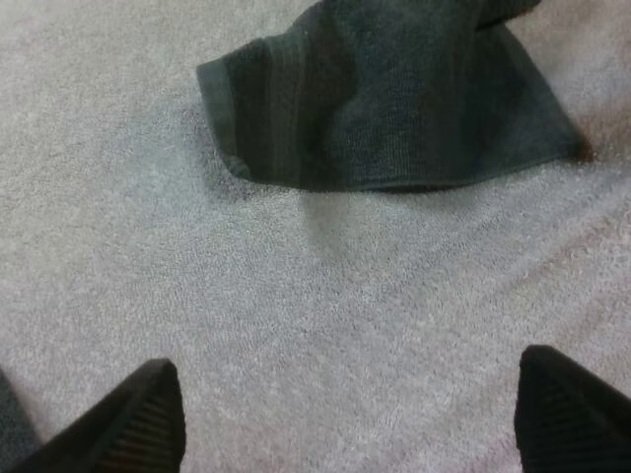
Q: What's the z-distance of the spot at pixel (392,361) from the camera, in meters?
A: Somewhere near 0.331 m.
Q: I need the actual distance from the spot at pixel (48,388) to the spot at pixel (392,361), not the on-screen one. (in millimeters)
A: My estimate is 182 mm.
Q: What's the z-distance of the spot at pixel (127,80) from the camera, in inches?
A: That's 16.5 in.
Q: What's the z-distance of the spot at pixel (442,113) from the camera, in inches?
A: Roughly 15.4 in.
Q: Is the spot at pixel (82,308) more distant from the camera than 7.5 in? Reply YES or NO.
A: YES
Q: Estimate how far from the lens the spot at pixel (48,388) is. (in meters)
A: That's 0.314 m.
